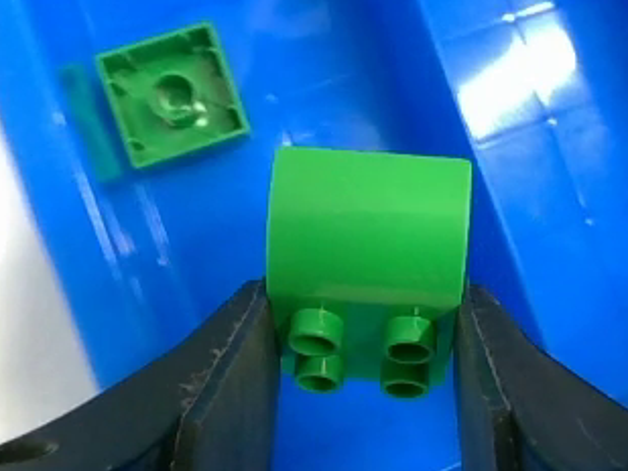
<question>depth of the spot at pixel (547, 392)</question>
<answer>89 millimeters.</answer>
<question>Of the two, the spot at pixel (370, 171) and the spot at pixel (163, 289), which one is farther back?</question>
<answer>The spot at pixel (163, 289).</answer>
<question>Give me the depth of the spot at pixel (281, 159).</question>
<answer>131 millimeters.</answer>
